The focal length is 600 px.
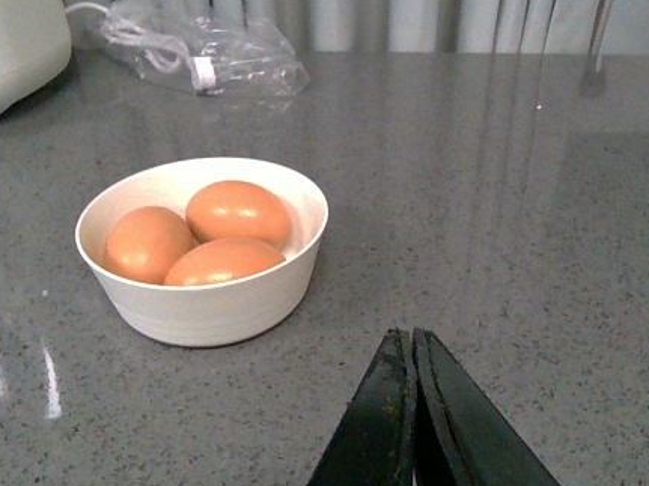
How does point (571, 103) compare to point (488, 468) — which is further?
point (571, 103)

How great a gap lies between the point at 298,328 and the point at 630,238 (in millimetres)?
212

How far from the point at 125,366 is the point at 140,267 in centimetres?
4.4

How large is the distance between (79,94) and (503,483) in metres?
0.58

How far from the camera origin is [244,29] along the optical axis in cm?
56.3

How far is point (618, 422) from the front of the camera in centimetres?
24.3

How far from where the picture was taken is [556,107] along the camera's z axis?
1.766 feet

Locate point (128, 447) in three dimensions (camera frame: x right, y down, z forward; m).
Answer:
(-0.075, 0.079, 0.237)

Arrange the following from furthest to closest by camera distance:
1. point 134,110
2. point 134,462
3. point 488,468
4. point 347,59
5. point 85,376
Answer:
point 347,59
point 134,110
point 85,376
point 134,462
point 488,468

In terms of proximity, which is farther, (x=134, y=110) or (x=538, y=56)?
(x=538, y=56)

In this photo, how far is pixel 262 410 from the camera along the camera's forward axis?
251mm

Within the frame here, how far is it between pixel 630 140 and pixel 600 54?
235 millimetres

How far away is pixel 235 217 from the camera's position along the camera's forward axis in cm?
30.8

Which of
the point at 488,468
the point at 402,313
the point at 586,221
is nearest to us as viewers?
the point at 488,468

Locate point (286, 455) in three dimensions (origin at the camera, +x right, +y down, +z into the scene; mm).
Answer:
(-14, 81, 233)

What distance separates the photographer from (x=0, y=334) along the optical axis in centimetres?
29.0

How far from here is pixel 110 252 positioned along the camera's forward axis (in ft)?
0.93

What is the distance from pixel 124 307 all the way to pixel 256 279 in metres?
0.07

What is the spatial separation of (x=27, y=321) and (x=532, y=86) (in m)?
0.49

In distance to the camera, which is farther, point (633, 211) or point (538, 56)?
point (538, 56)

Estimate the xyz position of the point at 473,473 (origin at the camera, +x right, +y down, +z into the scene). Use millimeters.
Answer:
(17, 26, 68)

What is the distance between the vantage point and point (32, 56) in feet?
1.64

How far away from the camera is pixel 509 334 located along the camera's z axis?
28.6 centimetres
